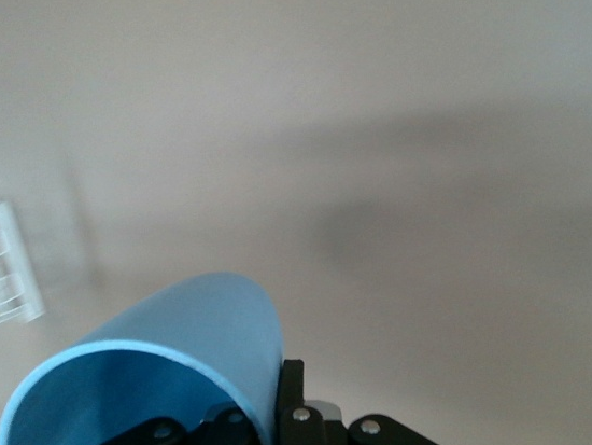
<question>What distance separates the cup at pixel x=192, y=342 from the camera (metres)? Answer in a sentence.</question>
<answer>It's 0.115 meters away.</answer>
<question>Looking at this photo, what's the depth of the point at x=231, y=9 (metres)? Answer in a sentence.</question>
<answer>The depth is 0.407 meters.</answer>
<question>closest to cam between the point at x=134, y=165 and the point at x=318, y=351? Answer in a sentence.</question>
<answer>That would be the point at x=318, y=351.</answer>
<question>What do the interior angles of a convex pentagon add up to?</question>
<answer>540 degrees</answer>
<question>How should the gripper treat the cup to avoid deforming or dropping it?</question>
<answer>Grip gently but firmly, move slowly</answer>
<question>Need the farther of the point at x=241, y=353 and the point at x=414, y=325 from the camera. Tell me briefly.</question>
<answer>The point at x=414, y=325, by depth.</answer>
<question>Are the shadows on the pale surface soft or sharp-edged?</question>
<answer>Soft</answer>
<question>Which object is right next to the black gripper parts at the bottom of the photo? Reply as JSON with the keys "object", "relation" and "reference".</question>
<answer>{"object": "blue cup", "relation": "next to", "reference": "black gripper parts"}</answer>
